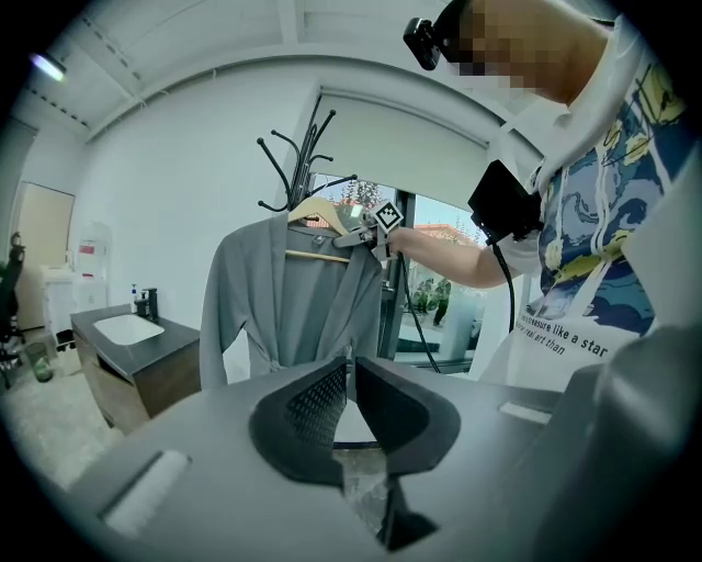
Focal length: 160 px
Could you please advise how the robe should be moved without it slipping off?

Hold it by the hanger

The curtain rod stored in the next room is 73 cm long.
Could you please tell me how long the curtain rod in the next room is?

The curtain rod in the next room is 73 cm long.

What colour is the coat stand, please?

The coat stand is black.

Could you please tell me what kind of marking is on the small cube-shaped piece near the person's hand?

A black and white square marker

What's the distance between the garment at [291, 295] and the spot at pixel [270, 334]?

I get 0.112 meters.

